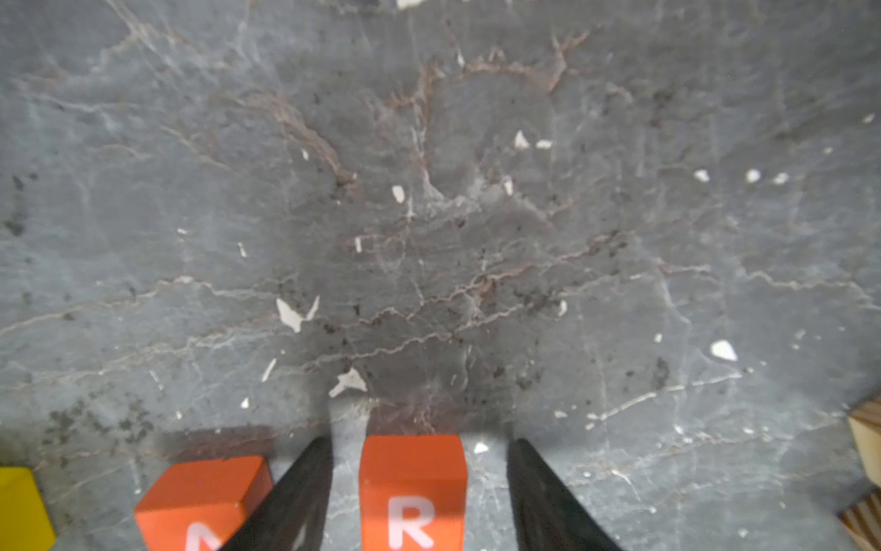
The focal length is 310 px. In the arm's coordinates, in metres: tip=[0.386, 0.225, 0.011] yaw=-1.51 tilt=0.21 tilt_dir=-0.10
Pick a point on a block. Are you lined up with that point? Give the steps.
Block: at (414, 469)
Where the gripper would land: (426, 451)
Error right in the image ~ -0.004 m
Error up in the image ~ 0.004 m
Image right, in the arm's axes = (cos(yaw), sin(yaw)) = (cos(-1.51), sin(-1.51)) = (0.061, -0.998)
Image up, in the arm's axes = (-sin(yaw), cos(yaw)) = (0.998, 0.061)
Move = error right * image right + error up * image up = -0.004 * (0.061, -0.998) + 0.004 * (0.998, 0.061) = (0.004, 0.004) m
New position = tip + move = (0.386, 0.225) + (0.004, 0.004) = (0.390, 0.229) m
Distance to move = sqrt(0.004**2 + 0.004**2) = 0.006 m
Lined up (within 0.02 m)? 0.006 < 0.02, so yes
